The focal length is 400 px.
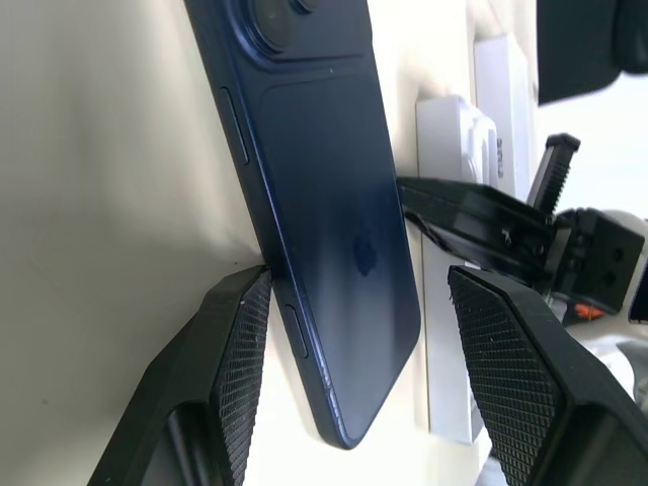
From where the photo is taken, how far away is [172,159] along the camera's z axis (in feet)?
0.270

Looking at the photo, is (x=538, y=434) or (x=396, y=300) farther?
(x=396, y=300)

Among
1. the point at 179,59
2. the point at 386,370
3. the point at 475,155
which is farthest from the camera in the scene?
the point at 475,155

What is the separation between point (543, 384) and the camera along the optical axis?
0.061m

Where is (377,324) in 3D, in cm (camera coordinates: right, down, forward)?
(1.9, 2.8, 13.8)

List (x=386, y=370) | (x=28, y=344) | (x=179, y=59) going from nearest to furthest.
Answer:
(x=28, y=344) < (x=179, y=59) < (x=386, y=370)

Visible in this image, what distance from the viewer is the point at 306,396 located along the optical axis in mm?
118

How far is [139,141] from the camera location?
77mm

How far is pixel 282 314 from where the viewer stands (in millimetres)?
106

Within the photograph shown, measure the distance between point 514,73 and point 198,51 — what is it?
291 millimetres

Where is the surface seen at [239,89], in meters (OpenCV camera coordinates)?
(-0.018, -0.033, 0.086)

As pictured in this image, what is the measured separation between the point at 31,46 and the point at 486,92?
0.297 m

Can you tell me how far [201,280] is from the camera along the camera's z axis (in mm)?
86

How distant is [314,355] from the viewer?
10.7 centimetres

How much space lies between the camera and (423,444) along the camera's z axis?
21.3 cm

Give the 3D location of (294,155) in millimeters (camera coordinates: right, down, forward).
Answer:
(-7, -22, 99)

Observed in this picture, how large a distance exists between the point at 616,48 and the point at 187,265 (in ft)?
3.337

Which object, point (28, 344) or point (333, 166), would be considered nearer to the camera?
point (28, 344)

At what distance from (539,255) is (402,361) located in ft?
0.236

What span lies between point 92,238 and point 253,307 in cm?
3.6

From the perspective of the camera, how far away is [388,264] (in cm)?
14.7

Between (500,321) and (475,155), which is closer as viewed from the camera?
(500,321)

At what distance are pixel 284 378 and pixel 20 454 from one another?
6.0cm
